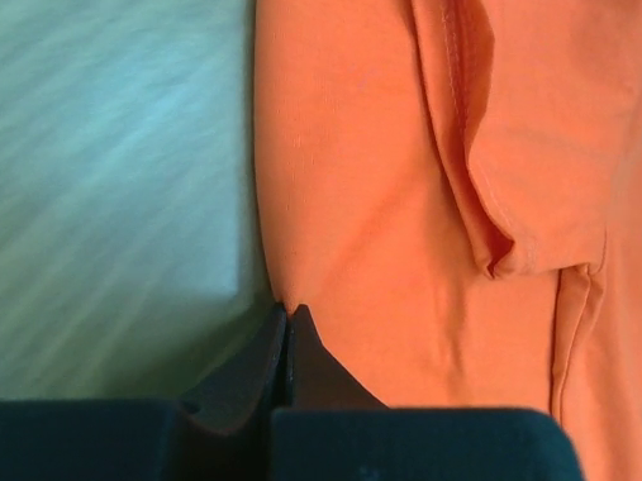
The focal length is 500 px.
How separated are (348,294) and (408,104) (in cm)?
7.0

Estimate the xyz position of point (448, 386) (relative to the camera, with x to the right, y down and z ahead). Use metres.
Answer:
(0.049, 0.056, 0.189)

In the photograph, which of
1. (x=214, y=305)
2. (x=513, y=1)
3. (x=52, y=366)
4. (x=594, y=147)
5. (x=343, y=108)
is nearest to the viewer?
(x=52, y=366)

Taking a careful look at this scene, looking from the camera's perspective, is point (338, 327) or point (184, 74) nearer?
point (184, 74)

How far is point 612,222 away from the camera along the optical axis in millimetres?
243

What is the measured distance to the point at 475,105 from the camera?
180 millimetres

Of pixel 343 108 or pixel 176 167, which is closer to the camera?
pixel 176 167

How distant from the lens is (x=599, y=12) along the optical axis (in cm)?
22.9

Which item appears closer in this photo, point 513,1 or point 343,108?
point 343,108

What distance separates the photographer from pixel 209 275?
0.134 metres

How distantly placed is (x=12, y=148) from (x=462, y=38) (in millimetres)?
149

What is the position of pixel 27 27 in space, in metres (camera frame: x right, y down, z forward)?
(-0.065, -0.048, 0.109)

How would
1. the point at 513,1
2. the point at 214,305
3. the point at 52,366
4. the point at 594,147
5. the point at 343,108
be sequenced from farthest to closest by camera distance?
the point at 594,147, the point at 513,1, the point at 343,108, the point at 214,305, the point at 52,366

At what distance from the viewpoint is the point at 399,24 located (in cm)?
17.0

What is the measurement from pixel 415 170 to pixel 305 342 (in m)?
0.093

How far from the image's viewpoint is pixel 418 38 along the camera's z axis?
0.173m

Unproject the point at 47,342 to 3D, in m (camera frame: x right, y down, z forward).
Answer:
(-0.064, 0.024, 0.113)

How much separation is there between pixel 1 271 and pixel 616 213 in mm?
258

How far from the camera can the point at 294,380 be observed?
86 mm

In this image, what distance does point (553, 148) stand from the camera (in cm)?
21.0

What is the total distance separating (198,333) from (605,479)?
23.9 cm

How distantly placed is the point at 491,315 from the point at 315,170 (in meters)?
0.102

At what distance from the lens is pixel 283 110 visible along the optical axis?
0.144 metres
